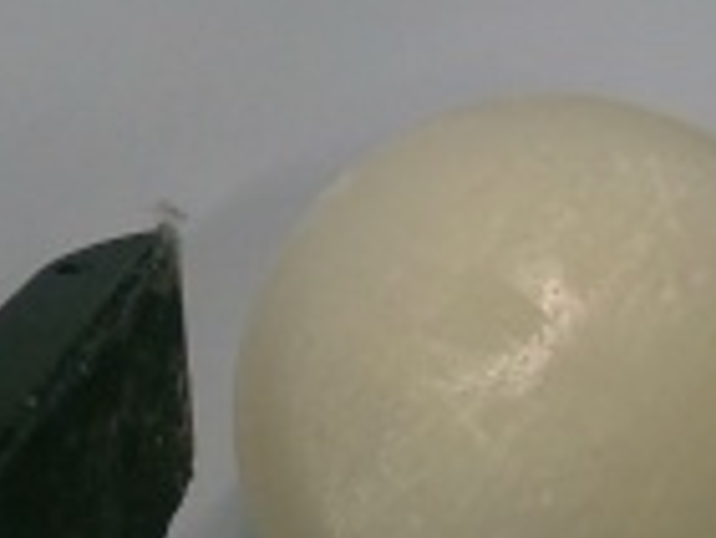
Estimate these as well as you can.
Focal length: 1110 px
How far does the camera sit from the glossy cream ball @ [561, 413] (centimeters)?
roughly 10.2 cm
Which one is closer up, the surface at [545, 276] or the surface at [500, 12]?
the surface at [545, 276]
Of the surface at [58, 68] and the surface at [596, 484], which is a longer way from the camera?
the surface at [58, 68]
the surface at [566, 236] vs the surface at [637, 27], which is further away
the surface at [637, 27]
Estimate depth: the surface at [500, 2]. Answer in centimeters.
roughly 16.3 cm
